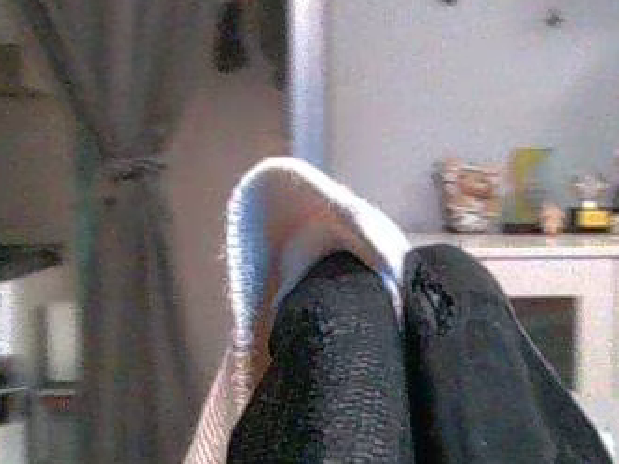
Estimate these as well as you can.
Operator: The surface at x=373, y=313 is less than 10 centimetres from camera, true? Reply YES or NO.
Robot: YES
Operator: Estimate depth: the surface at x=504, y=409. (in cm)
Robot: 6.2 centimetres
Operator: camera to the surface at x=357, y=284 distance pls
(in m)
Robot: 0.077 metres
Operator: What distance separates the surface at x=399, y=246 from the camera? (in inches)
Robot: 3.3 inches
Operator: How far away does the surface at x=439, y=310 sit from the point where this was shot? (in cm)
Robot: 7.5 centimetres
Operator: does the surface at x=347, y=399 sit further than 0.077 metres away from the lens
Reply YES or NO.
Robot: NO
